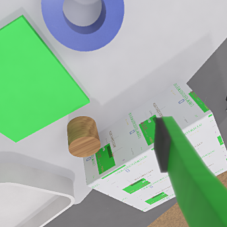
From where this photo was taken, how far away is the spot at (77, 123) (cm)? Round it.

23 centimeters

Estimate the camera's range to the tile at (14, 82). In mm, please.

182 millimeters

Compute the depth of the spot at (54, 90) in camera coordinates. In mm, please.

197 millimeters

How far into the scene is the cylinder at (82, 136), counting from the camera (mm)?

212 millimeters

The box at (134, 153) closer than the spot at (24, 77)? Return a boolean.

false

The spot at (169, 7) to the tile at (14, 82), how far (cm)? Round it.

16 centimeters

